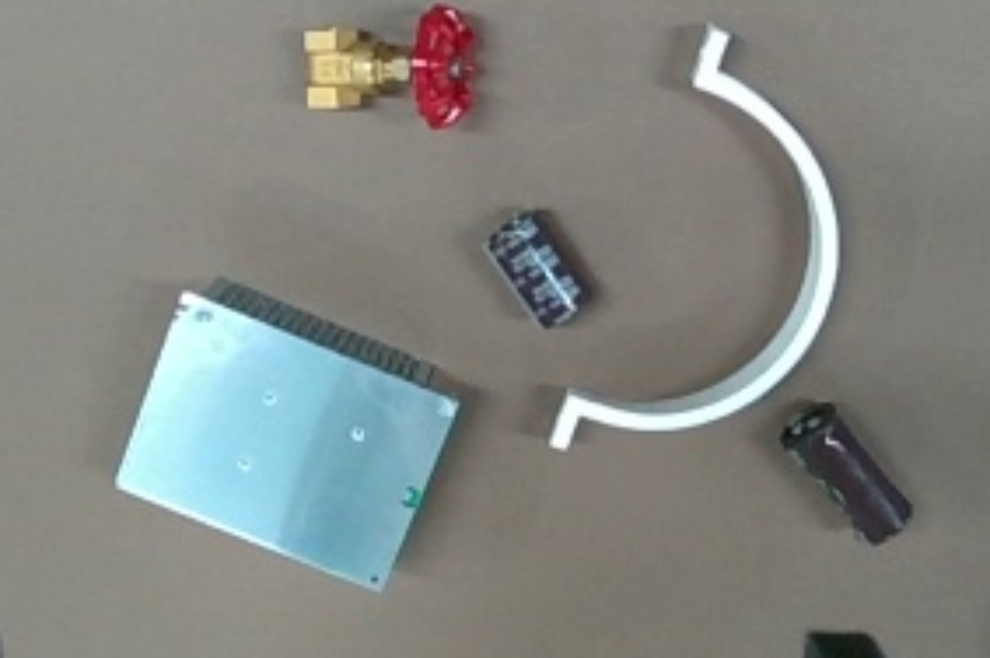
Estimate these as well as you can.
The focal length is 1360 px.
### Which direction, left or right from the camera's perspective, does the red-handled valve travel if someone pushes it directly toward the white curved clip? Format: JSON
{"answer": "right"}

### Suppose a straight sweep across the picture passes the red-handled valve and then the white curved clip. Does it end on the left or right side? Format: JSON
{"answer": "right"}

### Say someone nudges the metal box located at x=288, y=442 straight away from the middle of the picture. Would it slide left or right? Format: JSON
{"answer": "left"}

